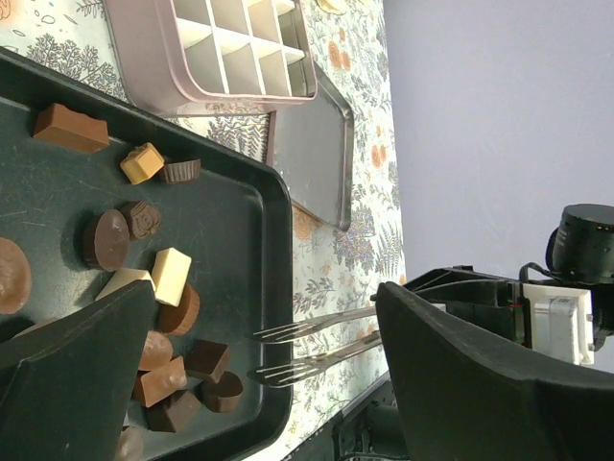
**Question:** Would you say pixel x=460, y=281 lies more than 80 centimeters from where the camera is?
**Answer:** nope

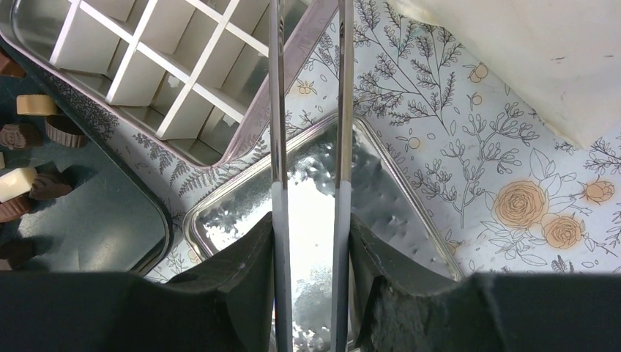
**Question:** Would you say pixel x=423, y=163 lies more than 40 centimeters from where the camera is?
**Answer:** nope

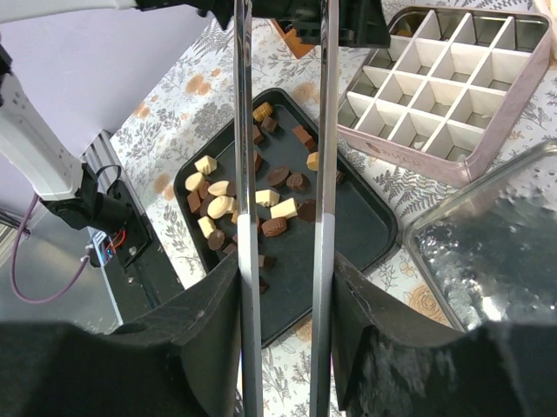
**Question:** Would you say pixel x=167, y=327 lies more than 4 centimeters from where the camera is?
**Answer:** yep

